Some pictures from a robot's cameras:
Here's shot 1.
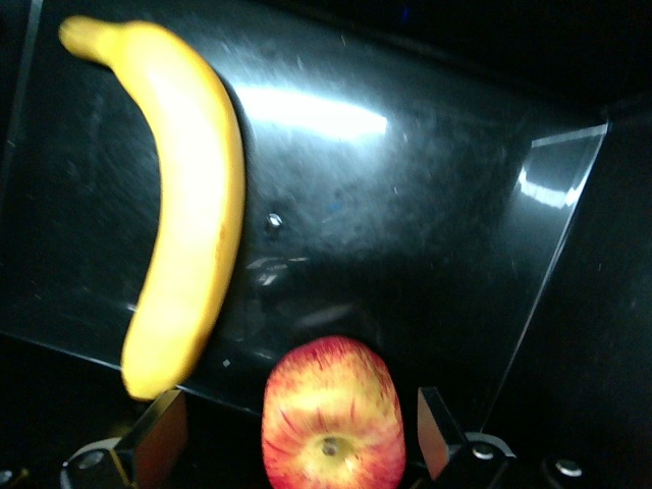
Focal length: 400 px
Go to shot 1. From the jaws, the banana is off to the left as seen in the photo.
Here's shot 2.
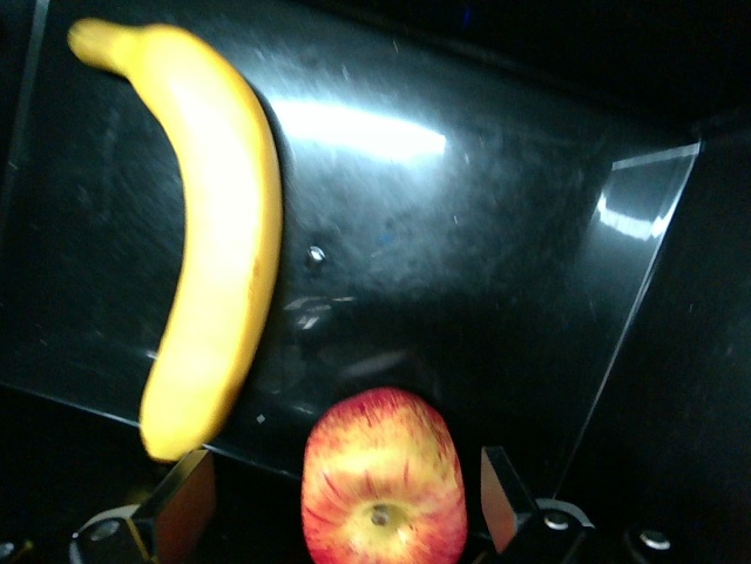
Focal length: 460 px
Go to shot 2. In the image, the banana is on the left.
